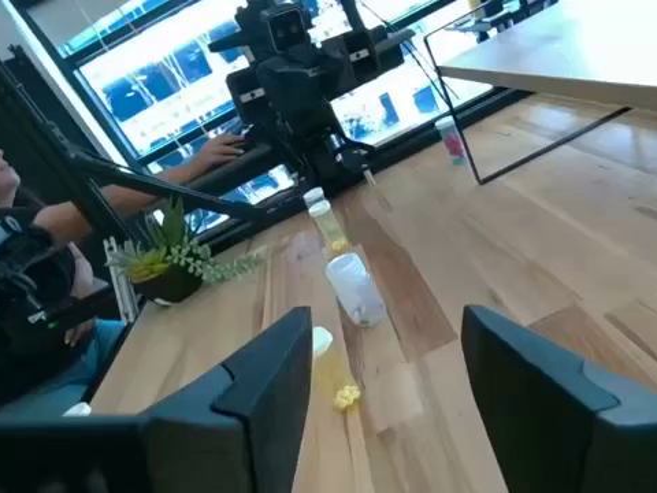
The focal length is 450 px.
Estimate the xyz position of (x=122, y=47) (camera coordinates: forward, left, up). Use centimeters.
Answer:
(259.3, 117.6, 114.0)

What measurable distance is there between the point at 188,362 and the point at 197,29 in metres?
2.533

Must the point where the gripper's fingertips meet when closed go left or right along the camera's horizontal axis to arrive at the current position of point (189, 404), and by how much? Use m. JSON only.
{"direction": "left", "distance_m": 0.036}

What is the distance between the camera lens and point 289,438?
0.265ft

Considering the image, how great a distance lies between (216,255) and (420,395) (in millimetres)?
532

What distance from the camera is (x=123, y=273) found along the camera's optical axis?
0.680 m

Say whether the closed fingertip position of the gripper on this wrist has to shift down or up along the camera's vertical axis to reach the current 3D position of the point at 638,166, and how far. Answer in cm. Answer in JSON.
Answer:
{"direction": "up", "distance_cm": 9.3}

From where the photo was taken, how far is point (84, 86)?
267.2 cm

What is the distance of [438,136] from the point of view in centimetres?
72.0

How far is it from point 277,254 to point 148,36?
2464 millimetres

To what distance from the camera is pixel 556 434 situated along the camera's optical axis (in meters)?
0.065

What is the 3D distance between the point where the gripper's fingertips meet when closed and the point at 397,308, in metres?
0.287

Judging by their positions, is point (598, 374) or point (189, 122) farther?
point (189, 122)

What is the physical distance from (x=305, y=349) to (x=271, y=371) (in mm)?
21

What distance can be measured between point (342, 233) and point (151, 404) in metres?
0.294

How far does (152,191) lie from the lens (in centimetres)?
71.0

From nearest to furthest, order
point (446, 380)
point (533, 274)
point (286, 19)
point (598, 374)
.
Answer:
point (598, 374) < point (446, 380) < point (533, 274) < point (286, 19)

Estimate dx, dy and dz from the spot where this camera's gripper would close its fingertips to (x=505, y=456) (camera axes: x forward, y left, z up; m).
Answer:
(-0.026, -0.017, -0.021)

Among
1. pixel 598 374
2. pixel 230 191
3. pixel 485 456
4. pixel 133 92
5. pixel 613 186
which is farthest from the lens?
pixel 133 92

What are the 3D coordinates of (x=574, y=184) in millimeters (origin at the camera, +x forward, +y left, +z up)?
(421, -241, 61)

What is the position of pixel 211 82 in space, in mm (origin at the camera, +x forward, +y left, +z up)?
(2682, 693, 976)

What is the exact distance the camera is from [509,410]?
0.080 meters

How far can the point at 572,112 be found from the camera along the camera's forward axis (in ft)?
1.840

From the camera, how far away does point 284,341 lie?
3.31 inches

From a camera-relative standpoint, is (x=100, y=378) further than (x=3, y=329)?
No

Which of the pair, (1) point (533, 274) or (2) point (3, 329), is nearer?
(1) point (533, 274)

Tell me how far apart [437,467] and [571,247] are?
209 mm
